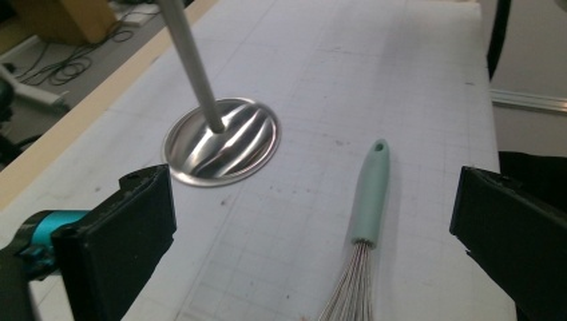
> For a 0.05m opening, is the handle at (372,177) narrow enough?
Yes.
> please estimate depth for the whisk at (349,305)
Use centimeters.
About 23cm.
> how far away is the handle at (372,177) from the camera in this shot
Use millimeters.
About 278mm.
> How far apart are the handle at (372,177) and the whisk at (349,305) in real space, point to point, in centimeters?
About 11cm.
